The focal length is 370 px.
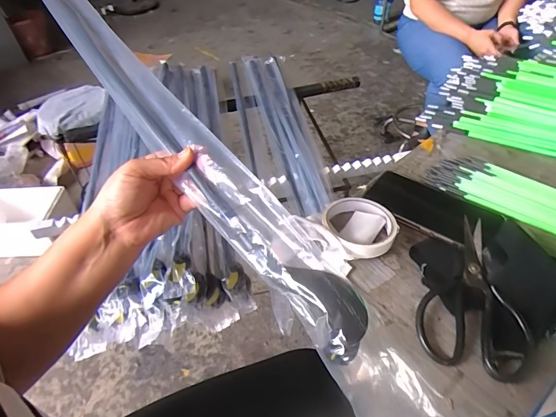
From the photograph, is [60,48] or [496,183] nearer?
[496,183]

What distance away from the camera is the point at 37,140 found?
179.8 cm

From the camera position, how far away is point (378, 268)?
0.419 meters

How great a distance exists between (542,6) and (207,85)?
0.949 metres

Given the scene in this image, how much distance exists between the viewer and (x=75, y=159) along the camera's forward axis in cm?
167.8

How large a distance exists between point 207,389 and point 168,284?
0.177 metres

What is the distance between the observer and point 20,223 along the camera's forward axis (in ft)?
4.409

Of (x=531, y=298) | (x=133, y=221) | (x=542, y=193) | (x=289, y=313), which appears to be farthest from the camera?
(x=289, y=313)

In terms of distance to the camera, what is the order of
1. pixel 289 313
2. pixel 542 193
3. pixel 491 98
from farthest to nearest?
1. pixel 289 313
2. pixel 491 98
3. pixel 542 193

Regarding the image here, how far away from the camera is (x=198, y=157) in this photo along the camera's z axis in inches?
12.60

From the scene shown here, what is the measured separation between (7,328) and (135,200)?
162 millimetres

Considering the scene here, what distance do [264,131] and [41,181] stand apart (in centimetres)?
120.6

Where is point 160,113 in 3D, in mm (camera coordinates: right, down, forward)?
(-116, -94, 366)

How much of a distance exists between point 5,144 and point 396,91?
2031mm

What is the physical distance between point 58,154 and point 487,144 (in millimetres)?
1879

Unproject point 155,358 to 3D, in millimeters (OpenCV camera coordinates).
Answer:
(-375, 459, 1129)

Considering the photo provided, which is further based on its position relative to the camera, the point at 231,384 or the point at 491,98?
the point at 491,98

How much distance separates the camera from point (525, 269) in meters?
0.378

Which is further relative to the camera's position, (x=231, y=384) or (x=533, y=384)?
(x=231, y=384)

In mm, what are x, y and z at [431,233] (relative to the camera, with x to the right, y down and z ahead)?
(181, 30, 437)

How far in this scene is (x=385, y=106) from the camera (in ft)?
6.682

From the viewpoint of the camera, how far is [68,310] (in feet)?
1.102

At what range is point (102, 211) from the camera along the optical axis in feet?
1.038
